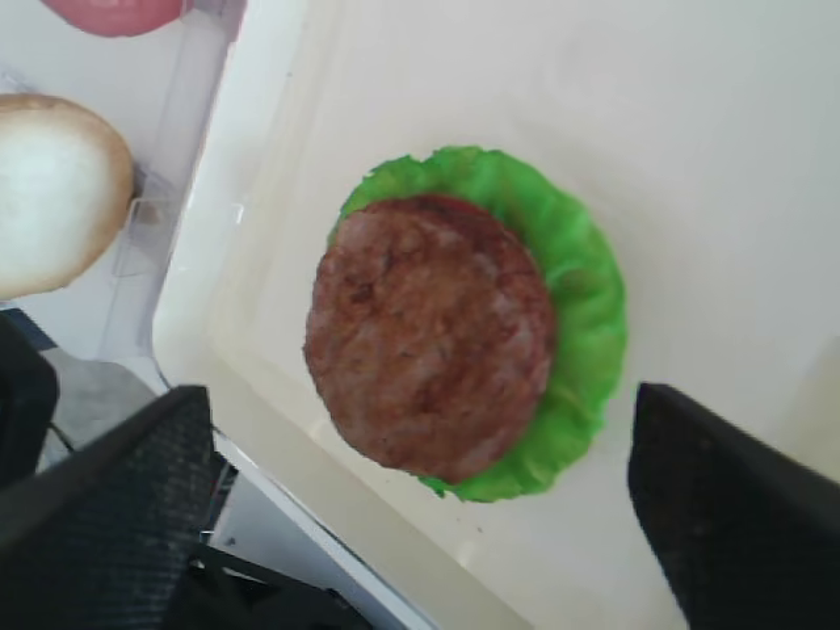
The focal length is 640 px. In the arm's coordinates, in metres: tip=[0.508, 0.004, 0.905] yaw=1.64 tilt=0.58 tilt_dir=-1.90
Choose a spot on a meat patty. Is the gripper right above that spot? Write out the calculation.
Meat patty: at (429, 347)
Spot straight below the gripper: (567, 336)
Error right in the picture: about -0.030 m
Error up in the picture: about 0.000 m
Picture right, in the arm's axes = (cos(yaw), sin(yaw)) = (cos(1.64), sin(1.64)) = (-0.069, 0.998)
Picture up, in the arm's axes = (-sin(yaw), cos(yaw)) = (-0.998, -0.069)
Move = error right * picture right + error up * picture up = -0.030 * (-0.069, 0.998) + 0.000 * (-0.998, -0.069) = (0.002, -0.030) m
New position = tip + move = (0.508, 0.004) + (0.002, -0.030) = (0.510, -0.026) m
Distance to move = sqrt(0.002^2 + (-0.030)^2) = 0.030 m
Lined up (within 0.02 m)? 0.030 >= 0.02, so no
